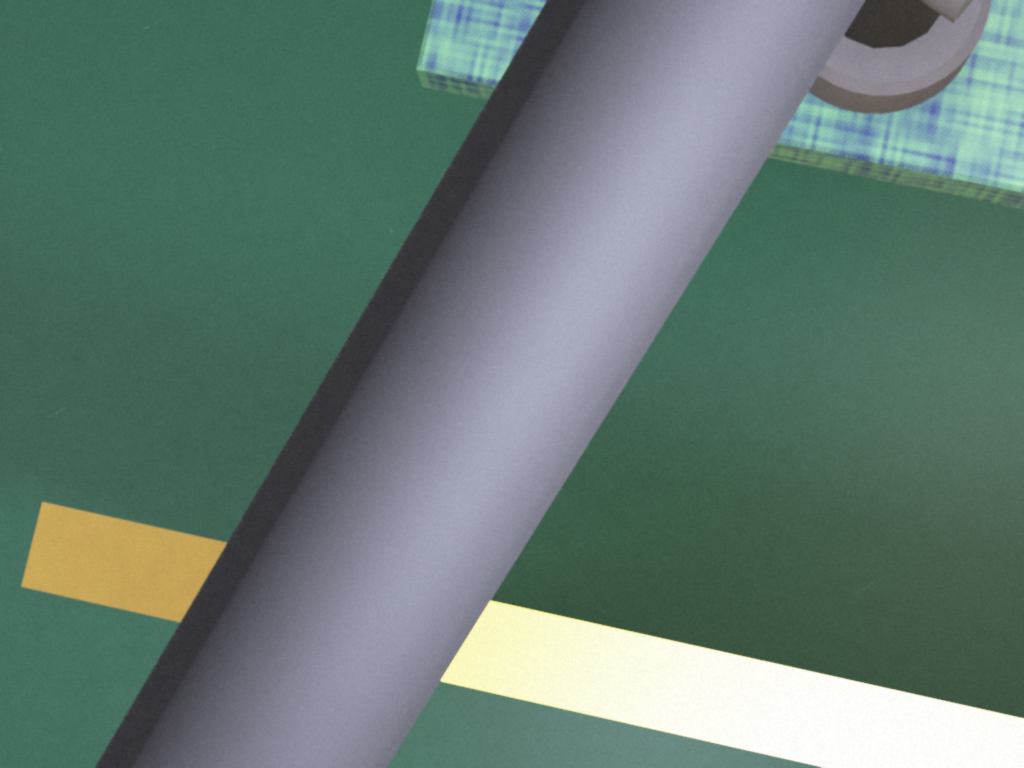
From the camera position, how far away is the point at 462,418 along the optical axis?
1.224 feet

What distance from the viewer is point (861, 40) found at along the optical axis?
80.3cm

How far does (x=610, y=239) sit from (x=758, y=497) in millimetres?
1169

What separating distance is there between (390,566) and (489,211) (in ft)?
0.216

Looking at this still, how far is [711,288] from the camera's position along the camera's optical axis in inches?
60.65

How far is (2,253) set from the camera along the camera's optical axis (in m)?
1.569

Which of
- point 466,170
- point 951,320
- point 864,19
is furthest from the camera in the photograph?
point 951,320

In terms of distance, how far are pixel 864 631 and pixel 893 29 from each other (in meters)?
0.790

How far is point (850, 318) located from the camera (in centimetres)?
153.3

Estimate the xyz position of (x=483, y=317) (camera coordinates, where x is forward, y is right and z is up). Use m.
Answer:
(0.370, -0.005, 0.012)

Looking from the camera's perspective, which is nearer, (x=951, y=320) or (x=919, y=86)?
(x=919, y=86)

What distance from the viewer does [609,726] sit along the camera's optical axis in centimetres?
150.3

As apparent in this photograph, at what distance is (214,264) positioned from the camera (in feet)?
5.119

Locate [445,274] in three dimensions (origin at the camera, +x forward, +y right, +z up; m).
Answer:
(0.374, -0.012, 0.019)

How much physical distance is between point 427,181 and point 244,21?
18.5 cm

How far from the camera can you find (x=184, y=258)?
1562 millimetres

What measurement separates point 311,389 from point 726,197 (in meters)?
1.185

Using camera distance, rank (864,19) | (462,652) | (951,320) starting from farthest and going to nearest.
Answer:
(951,320) > (864,19) > (462,652)

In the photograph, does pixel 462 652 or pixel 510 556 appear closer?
pixel 510 556

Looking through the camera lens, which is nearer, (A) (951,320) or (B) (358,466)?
(B) (358,466)

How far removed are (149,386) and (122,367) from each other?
0.97 inches

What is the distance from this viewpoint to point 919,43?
2.644 feet

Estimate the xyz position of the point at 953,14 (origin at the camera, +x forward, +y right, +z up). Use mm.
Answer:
(694, 144, 121)
